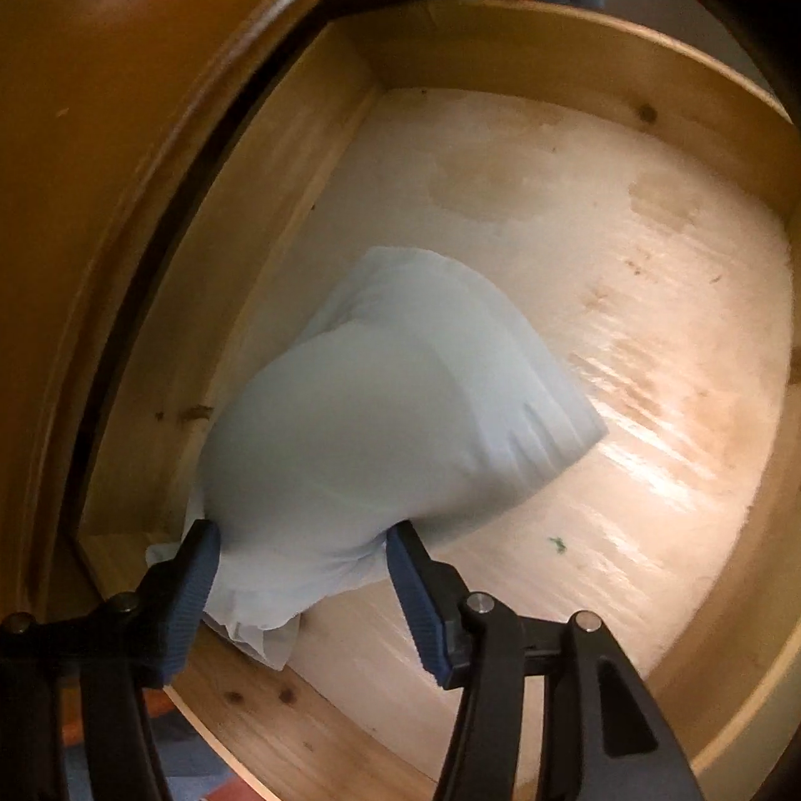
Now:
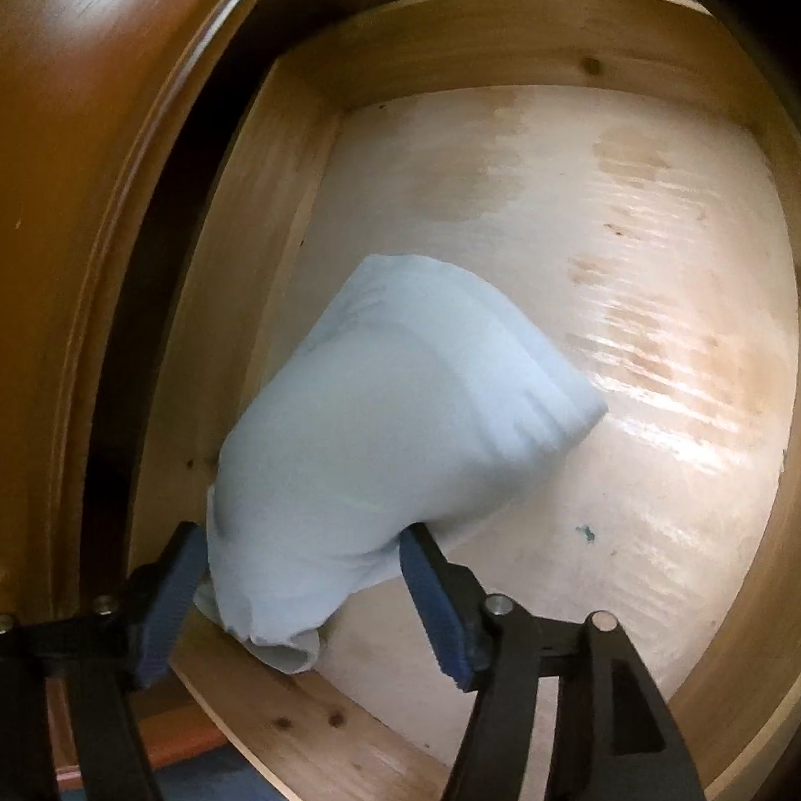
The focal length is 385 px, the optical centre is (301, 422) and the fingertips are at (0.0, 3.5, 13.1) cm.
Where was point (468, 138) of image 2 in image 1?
[505, 145]
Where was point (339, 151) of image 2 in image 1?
[369, 125]
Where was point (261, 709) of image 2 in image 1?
[214, 681]
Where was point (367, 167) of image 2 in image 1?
[395, 147]
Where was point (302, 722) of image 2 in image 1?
[254, 697]
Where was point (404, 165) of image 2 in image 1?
[434, 155]
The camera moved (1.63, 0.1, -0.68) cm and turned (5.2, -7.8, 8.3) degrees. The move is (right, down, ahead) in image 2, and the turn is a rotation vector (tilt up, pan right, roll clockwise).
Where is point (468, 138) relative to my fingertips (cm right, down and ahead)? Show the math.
Same point in image 1: (505, 145)
Lens distortion: too large to triangulate
Depth ≈ 13.8 cm
Right of the camera ≈ 8.2 cm
Down from the camera ≈ -14.0 cm
Offset = (right, down, depth) - fingertips = (8.2, -14.0, 13.8) - (0.0, 3.5, 13.1) = (8.2, -17.5, 0.7) cm
Between the fingers? no
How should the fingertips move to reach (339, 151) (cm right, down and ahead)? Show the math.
Same point in image 1: (369, 125)
Lens distortion: too large to triangulate
Depth ≈ 19.6 cm
Right of the camera ≈ 2.4 cm
Down from the camera ≈ -17.0 cm
Offset = (right, down, depth) - fingertips = (2.4, -17.0, 19.6) - (0.0, 3.5, 13.1) = (2.4, -20.5, 6.5) cm
Between the fingers? no
